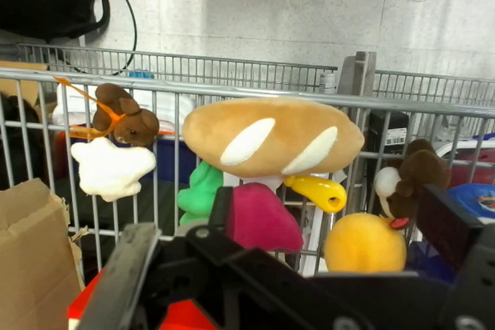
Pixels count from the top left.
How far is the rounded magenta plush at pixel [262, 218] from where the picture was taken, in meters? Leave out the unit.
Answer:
0.277
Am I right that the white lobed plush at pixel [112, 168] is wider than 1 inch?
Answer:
Yes
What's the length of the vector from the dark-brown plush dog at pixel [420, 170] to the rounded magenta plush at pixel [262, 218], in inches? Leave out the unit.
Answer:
5.0
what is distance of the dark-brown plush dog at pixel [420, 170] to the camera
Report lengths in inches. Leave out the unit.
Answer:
10.1
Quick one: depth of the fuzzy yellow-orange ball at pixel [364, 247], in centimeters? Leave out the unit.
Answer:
27.0
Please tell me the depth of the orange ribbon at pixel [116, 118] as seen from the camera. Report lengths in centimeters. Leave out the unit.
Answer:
27.1
